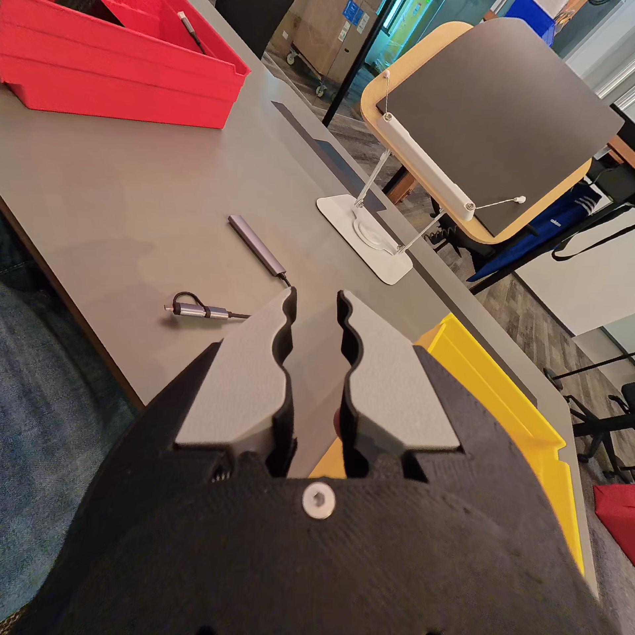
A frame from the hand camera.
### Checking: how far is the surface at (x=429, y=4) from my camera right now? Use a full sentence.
Judging by eye, the surface at (x=429, y=4) is 391 centimetres from the camera.

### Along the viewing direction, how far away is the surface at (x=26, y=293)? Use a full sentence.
Measured from the camera, the surface at (x=26, y=293) is 25 centimetres away.

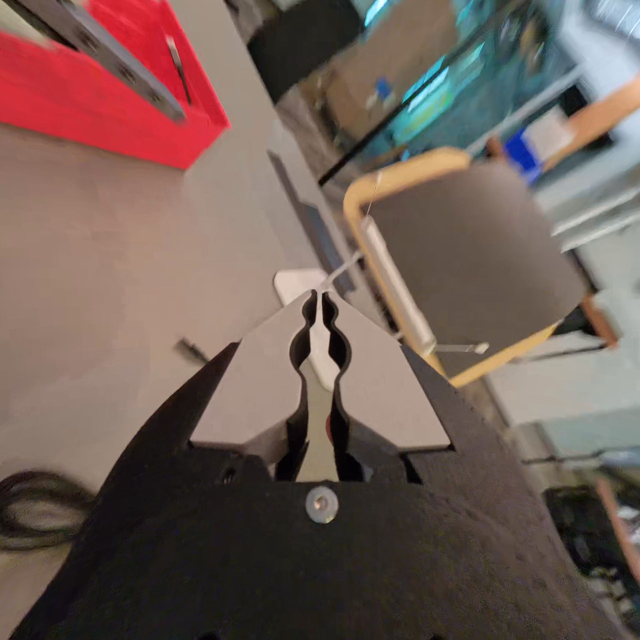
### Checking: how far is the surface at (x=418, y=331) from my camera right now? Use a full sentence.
Judging by eye, the surface at (x=418, y=331) is 36 centimetres from the camera.

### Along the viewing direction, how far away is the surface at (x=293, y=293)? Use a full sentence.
Measured from the camera, the surface at (x=293, y=293) is 48 centimetres away.

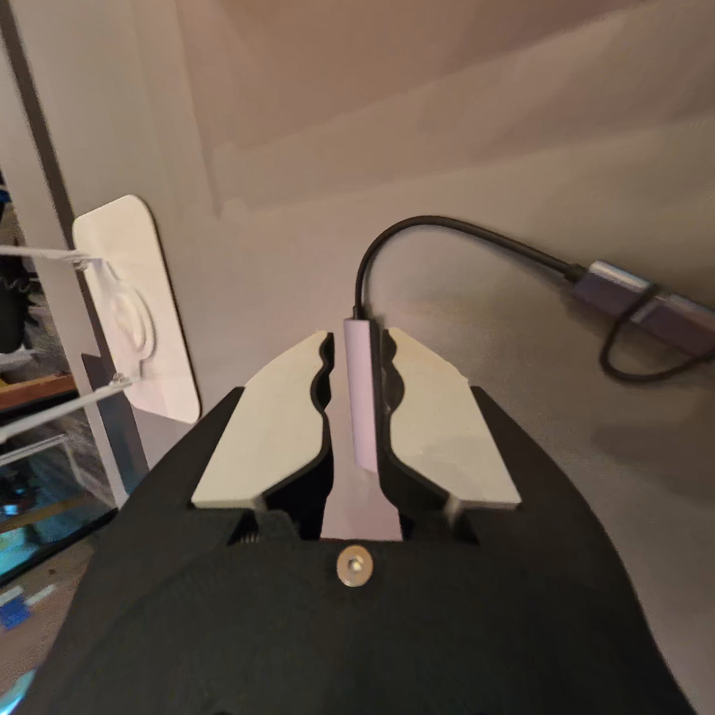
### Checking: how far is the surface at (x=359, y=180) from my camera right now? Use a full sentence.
Judging by eye, the surface at (x=359, y=180) is 16 centimetres from the camera.

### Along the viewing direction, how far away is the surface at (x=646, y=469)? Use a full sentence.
Measured from the camera, the surface at (x=646, y=469) is 13 centimetres away.

